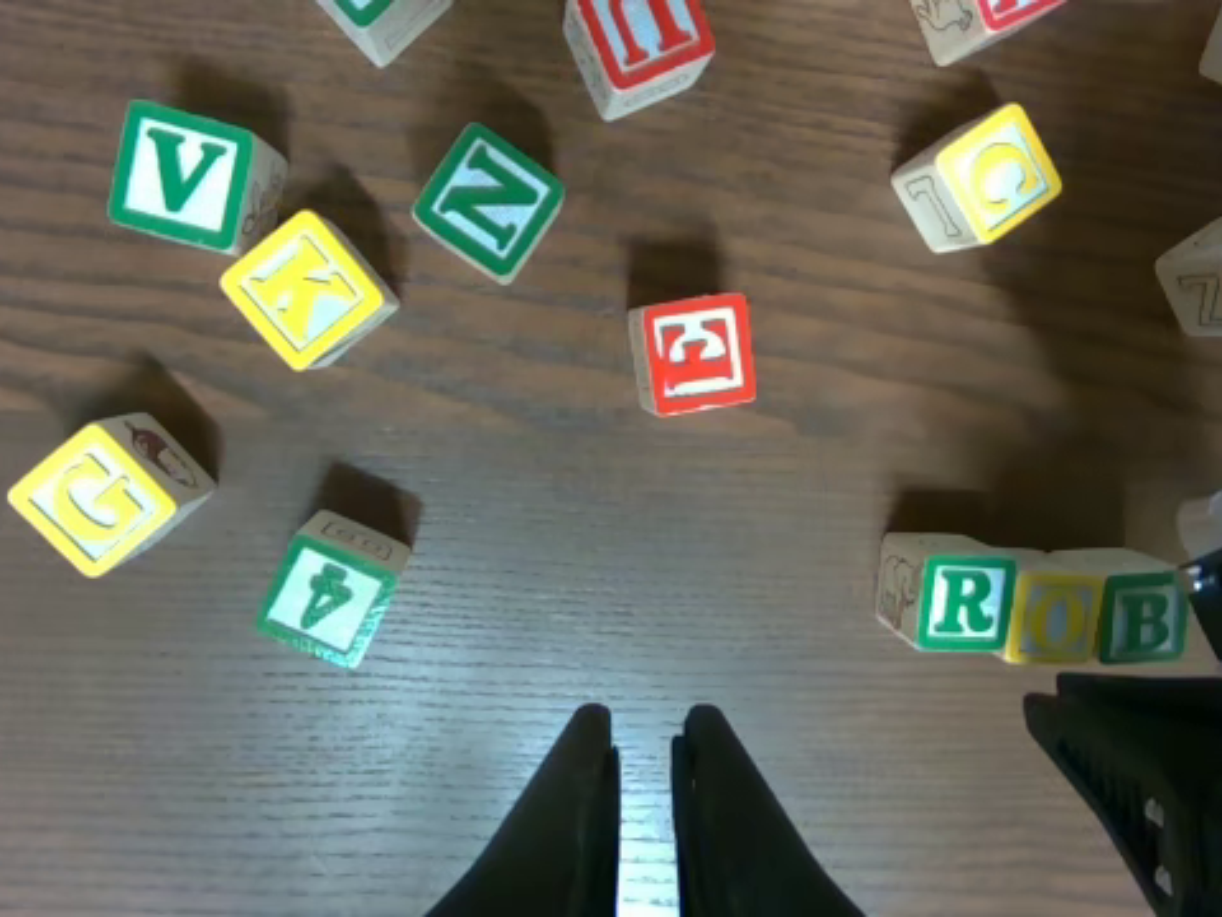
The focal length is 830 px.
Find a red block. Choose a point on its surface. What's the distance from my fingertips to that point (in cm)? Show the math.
Where the fingertips would meet: pixel (632, 752), depth ≈ 9.5 cm
Red block: pixel (693, 355), depth ≈ 22.7 cm
Ahead = object depth - fingertip depth = 22.7 - 9.5 = 13.2 cm
Right of the fingertips ≈ 1.5 cm
Down from the fingertips ≈ -6.2 cm
Distance = sqrt(ahead^2 + right^2 + down^2) = sqrt(13.2^2 + 1.5^2 + (-6.2)^2) = 14.7 cm
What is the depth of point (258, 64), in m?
0.229
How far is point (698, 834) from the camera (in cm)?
7.2
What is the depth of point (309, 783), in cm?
25.9
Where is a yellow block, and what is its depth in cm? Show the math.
Position in the image: (95, 492)
Edges: (67, 440), (156, 542)
Span in pixels = sqrt((156 - 67)^2 + (542 - 440)^2) = 135 px
Physical span ≈ 3.3 cm
Depth = focal length * physical span / span in pixels = 830 * 3.3 / 135 = 20.3 cm
